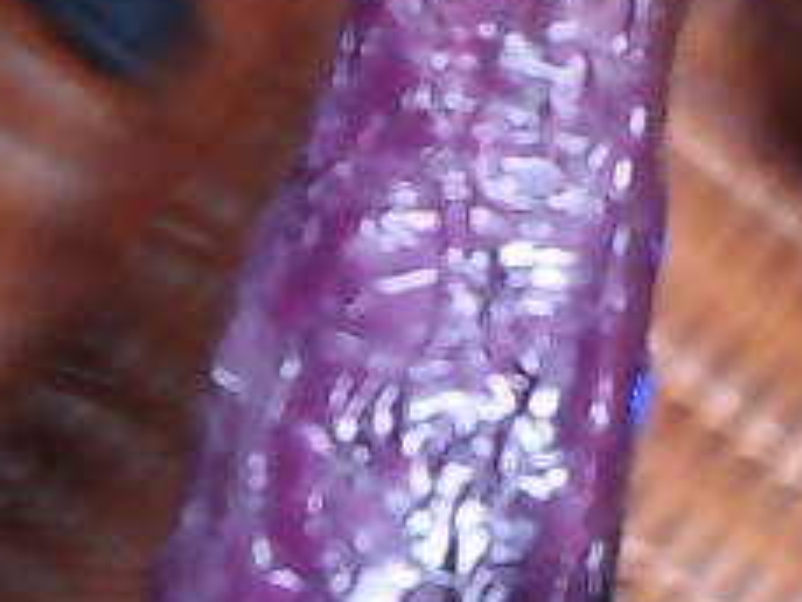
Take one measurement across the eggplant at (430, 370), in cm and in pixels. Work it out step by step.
Actual size ≈ 2.8 cm
Edge pixels: (220, 352), (642, 389)
Apparent size = √((642 - 220)² + (389 - 352)²) = 424 px
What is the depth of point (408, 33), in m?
0.107
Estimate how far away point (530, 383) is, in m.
0.102
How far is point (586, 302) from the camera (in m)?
0.103
